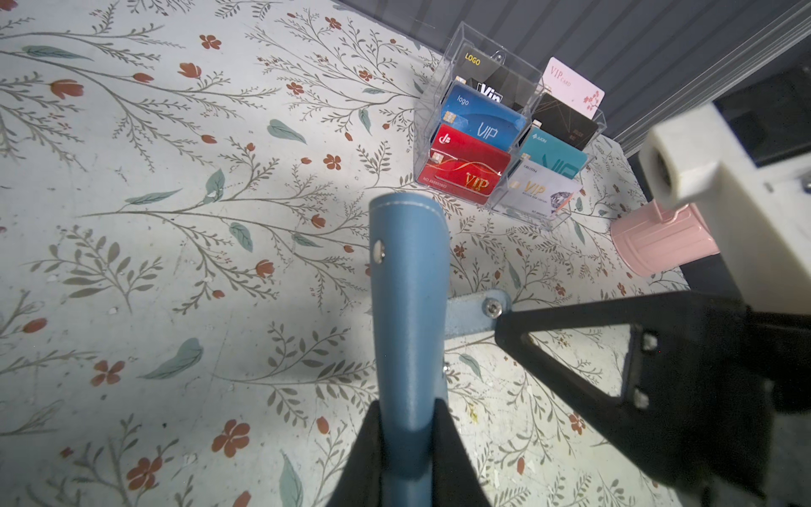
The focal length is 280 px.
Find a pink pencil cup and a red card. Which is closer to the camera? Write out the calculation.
Pink pencil cup: pixel (660, 238), depth ≈ 37.6 cm
Red card: pixel (466, 166), depth ≈ 29.0 cm
Depths: 29.0 < 37.6
Answer: red card
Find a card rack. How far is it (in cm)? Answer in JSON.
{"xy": [474, 55], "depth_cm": 25.7}
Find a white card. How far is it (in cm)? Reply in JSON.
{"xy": [567, 85], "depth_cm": 30.6}
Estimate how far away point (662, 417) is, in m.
0.105
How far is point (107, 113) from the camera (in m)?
0.190
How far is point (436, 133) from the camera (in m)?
0.268
